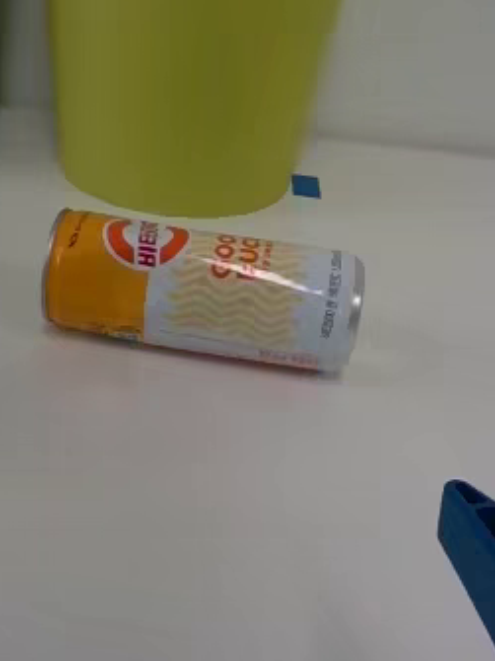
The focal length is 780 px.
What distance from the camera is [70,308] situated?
0.33 metres

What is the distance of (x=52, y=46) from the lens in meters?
0.45

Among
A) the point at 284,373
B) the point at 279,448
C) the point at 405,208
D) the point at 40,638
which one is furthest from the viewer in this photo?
the point at 405,208

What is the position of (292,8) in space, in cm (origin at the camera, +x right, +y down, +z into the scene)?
(2.4, -17.1, 40.7)

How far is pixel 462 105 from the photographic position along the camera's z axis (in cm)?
59.7

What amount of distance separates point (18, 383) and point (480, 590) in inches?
8.65

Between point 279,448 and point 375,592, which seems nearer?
point 375,592

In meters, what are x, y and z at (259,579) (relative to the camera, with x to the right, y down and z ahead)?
(0.003, 0.078, 0.251)

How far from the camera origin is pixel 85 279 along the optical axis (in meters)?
0.32

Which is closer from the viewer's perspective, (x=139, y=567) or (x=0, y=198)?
(x=139, y=567)

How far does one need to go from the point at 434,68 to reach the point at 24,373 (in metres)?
0.41

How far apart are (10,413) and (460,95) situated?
1.448 feet

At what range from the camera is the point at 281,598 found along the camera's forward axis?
247mm

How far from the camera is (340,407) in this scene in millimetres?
331

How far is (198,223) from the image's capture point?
458 millimetres

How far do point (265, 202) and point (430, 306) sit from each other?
0.428ft

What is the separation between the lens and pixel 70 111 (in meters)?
0.46

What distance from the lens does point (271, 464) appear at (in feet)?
0.97

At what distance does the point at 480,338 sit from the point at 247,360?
12.2 cm

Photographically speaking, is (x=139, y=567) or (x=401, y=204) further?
(x=401, y=204)

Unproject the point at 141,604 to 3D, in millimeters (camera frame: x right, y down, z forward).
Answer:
(-33, 83, 235)

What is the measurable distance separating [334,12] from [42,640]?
36.9 centimetres

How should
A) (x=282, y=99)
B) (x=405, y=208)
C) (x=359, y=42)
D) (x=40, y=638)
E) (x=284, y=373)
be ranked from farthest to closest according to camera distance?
(x=359, y=42) → (x=405, y=208) → (x=282, y=99) → (x=284, y=373) → (x=40, y=638)
